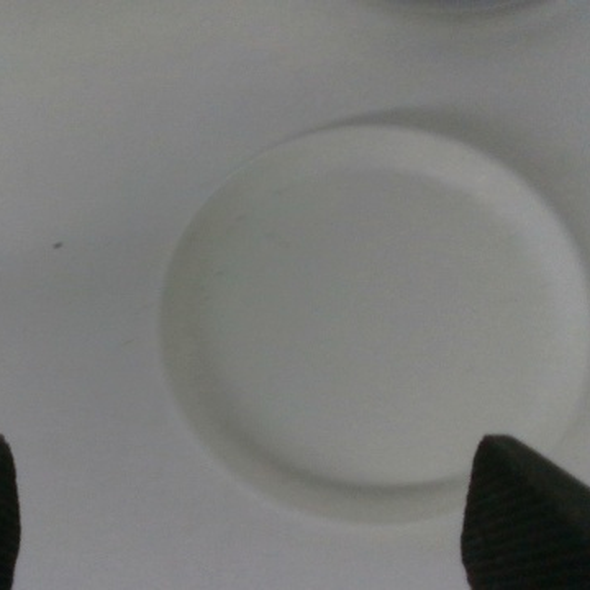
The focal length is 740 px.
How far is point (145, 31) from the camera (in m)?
0.420
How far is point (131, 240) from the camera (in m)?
0.380
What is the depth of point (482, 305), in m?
0.334
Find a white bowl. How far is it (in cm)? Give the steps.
Position in the image: (377, 320)
Edge pixels: (205, 442), (545, 199)
Size in pixels = √((545 - 205)² + (442 - 199)²) = 418 px
Real size ≈ 18.7 cm
Depth = focal length × real size / size in pixels = 740 × 18.7 / 418 = 33.1 cm
